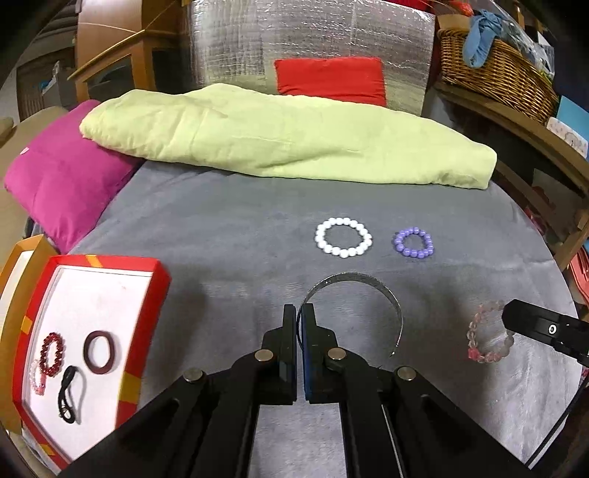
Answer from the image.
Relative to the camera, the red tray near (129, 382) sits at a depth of 12 centimeters.
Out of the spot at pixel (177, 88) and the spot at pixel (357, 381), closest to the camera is the spot at pixel (357, 381).
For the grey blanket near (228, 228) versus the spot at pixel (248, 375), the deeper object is the grey blanket near (228, 228).
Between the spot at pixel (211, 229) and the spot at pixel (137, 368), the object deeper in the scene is the spot at pixel (211, 229).
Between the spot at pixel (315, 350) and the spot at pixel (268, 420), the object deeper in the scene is the spot at pixel (268, 420).
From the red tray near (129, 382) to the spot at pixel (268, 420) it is 12 centimeters.
